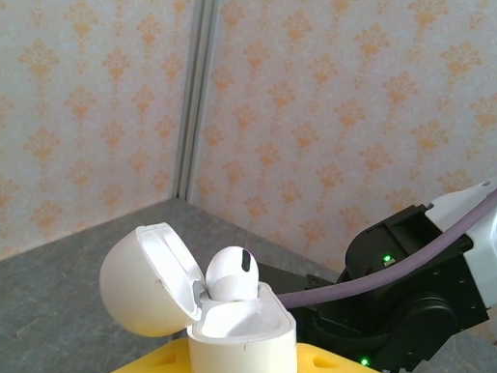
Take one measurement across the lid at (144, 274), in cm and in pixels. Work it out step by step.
Actual size ≈ 2.0 cm
Edges: (121, 239), (181, 329)
Apparent size = √((181 − 121)² + (329 − 239)²) = 108 px
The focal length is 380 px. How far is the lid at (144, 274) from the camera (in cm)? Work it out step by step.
Distance = focal length × actual size / apparent size = 380 × 2.0 / 108 = 7.0 cm
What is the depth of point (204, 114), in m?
0.85
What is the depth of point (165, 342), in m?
0.49
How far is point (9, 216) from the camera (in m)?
0.59
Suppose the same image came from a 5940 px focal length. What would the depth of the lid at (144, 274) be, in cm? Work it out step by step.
Distance = focal length × actual size / apparent size = 5940 × 2.0 / 108 = 110.0 cm
